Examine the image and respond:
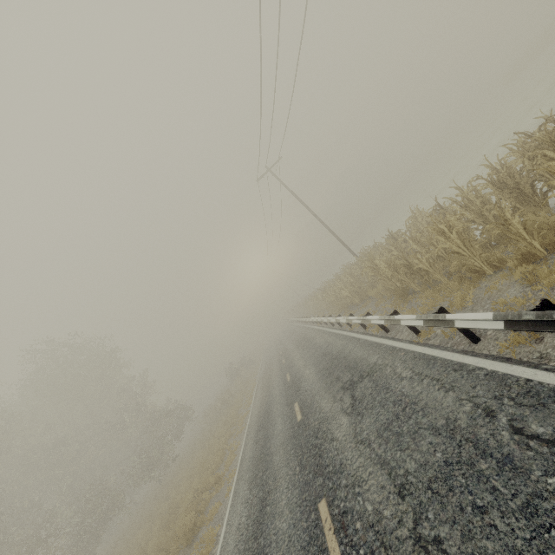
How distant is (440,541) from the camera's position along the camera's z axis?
9.77 feet

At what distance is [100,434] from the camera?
90.6ft

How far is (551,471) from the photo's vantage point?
2.68m

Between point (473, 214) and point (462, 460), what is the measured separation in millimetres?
6639

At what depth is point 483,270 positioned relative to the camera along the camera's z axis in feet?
22.6

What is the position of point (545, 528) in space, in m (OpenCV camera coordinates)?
(2.31, 2.17, 2.40)

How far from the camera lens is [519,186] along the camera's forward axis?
7020mm

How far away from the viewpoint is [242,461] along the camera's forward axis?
451 inches

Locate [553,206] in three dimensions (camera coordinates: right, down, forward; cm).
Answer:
(710, -182, 713)

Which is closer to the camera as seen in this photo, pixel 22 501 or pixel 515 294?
pixel 515 294

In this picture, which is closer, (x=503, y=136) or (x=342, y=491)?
(x=342, y=491)

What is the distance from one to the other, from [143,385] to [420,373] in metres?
34.6

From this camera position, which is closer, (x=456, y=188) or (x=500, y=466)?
(x=500, y=466)

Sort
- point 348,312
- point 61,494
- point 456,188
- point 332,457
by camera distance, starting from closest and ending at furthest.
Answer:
point 332,457, point 456,188, point 348,312, point 61,494

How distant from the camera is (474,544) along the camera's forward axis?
2713 millimetres

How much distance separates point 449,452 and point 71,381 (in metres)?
32.0

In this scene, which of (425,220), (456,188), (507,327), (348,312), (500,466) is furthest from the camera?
(348,312)

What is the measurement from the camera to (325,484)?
5383 mm

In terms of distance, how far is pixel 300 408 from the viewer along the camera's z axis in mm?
10000

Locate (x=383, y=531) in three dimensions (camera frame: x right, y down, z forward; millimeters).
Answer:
(1384, 3305, 3615)
